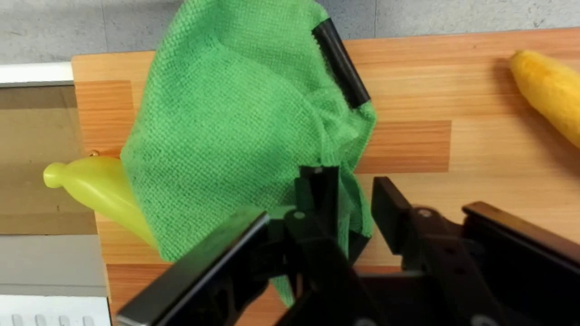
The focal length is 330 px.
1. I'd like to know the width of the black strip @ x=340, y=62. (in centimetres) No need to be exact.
1 cm
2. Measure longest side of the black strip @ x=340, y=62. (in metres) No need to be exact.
0.05 m
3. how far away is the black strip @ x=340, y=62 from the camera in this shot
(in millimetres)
172 mm
